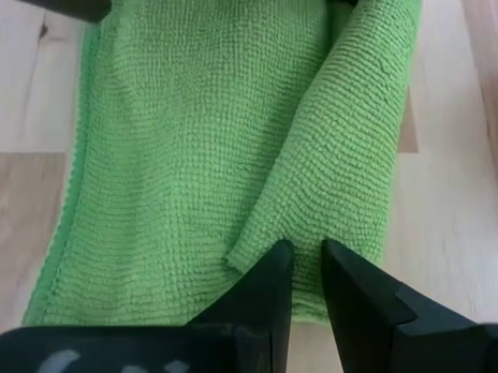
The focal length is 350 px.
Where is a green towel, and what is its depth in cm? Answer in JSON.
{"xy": [240, 100], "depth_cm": 12.0}
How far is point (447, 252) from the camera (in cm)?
12.7
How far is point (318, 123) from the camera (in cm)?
10.8
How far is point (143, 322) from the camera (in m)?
0.101
